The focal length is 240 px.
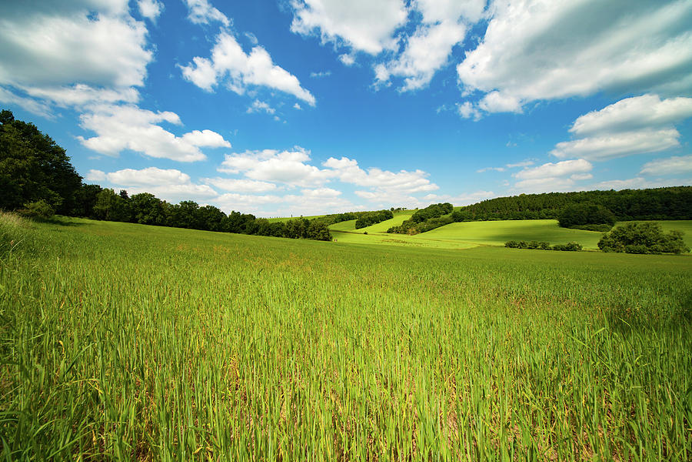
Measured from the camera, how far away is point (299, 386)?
2.25 m

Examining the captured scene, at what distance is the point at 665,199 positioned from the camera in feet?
196

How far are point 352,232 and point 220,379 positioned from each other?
213 feet

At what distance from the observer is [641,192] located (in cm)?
6681

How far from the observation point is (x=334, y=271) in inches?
414

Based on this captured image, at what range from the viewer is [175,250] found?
14273 millimetres

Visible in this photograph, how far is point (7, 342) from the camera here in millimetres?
2500

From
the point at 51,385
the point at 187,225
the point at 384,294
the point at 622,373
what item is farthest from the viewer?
the point at 187,225

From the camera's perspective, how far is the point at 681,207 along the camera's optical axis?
57625mm

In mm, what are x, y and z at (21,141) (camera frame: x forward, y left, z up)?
(29266, 39722, 10953)

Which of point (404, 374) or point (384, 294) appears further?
point (384, 294)

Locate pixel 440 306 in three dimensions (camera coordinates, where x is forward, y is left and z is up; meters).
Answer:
(5.20, -2.06, -1.65)

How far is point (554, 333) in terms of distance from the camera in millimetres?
3732

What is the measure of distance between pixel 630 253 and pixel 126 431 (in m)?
57.0

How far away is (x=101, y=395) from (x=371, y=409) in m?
2.19

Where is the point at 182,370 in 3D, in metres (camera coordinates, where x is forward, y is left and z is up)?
(2.31, 1.58, -1.35)

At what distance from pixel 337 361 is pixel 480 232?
230ft

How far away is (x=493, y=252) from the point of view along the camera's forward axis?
116ft

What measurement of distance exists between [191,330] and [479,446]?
3.45 meters

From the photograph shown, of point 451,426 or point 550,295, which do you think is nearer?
point 451,426

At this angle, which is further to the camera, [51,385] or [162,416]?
[51,385]

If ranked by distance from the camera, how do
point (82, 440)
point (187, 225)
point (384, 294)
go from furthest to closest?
point (187, 225) > point (384, 294) > point (82, 440)

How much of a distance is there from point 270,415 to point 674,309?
10.1m
